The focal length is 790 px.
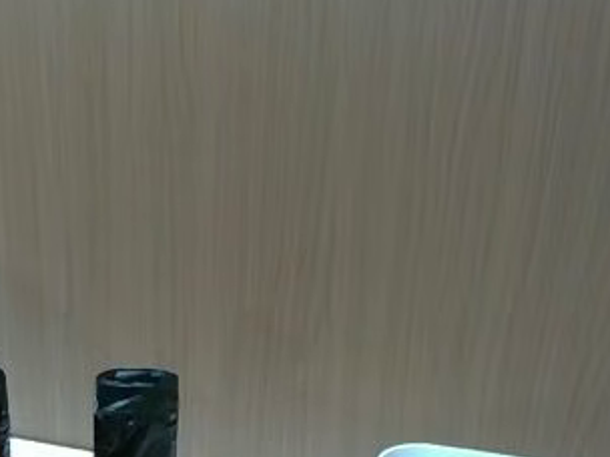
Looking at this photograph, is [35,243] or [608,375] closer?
[608,375]

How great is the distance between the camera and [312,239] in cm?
57.4

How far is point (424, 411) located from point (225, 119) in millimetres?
257

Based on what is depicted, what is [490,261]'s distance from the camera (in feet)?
1.83

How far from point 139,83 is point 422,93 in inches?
7.69

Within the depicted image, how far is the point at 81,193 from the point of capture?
0.59 metres

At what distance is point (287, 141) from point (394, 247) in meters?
0.10

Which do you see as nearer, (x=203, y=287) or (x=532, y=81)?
(x=532, y=81)

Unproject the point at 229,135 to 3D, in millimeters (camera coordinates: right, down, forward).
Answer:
(-54, -66, 564)

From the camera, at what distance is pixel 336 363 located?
593mm

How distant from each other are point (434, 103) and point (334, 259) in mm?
126

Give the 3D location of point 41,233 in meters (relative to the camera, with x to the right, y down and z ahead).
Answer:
(-0.208, 0.003, 0.603)

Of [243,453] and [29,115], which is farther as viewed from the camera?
[243,453]

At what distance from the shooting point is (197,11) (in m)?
0.55

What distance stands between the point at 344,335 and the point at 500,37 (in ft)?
0.74

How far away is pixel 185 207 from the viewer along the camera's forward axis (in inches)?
22.89

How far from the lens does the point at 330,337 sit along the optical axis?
0.59 meters

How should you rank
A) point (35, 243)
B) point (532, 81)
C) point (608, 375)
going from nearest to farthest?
point (532, 81) < point (608, 375) < point (35, 243)

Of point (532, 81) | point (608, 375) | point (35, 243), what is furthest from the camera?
point (35, 243)

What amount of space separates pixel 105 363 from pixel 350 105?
0.918 feet

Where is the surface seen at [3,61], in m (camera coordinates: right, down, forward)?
(-0.226, -0.127, 0.574)

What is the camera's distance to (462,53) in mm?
530

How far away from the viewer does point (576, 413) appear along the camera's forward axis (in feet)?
1.89
